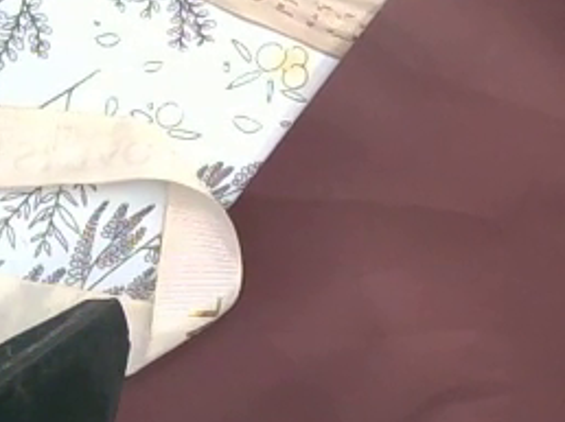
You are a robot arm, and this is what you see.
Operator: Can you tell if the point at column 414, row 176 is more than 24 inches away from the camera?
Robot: No.
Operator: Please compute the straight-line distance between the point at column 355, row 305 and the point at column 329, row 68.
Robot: 3.1 inches.
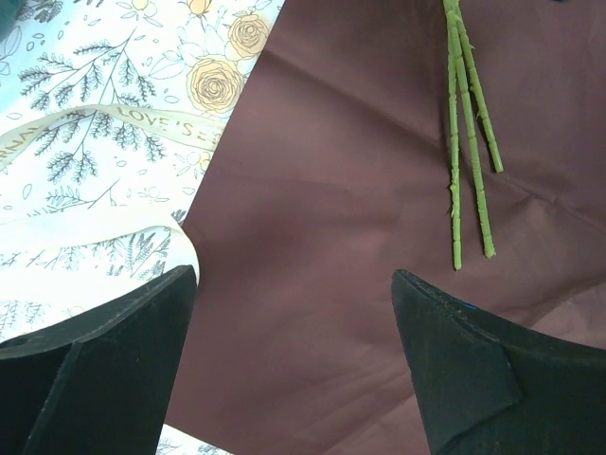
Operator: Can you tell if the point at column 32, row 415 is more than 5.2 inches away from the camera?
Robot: No.
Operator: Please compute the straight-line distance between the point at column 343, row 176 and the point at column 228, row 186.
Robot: 3.2 inches.
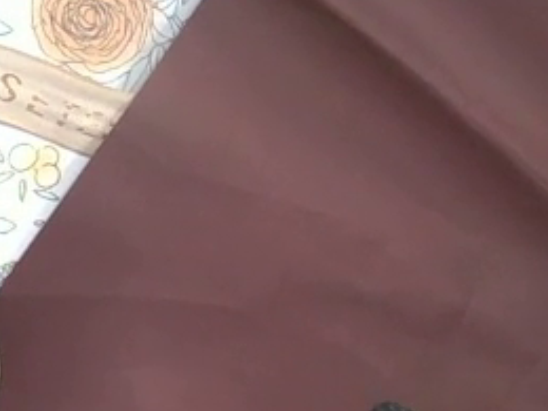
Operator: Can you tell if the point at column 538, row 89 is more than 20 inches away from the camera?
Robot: No.
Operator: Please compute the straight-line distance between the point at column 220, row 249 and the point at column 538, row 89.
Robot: 5.2 inches.
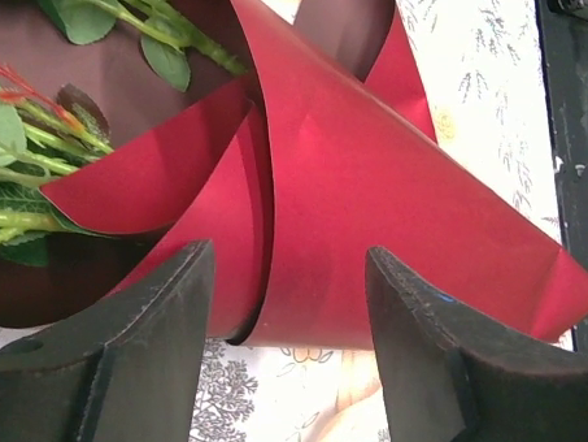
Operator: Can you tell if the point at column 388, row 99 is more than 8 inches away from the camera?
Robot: Yes.
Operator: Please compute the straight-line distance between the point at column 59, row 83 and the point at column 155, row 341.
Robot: 5.8 inches.
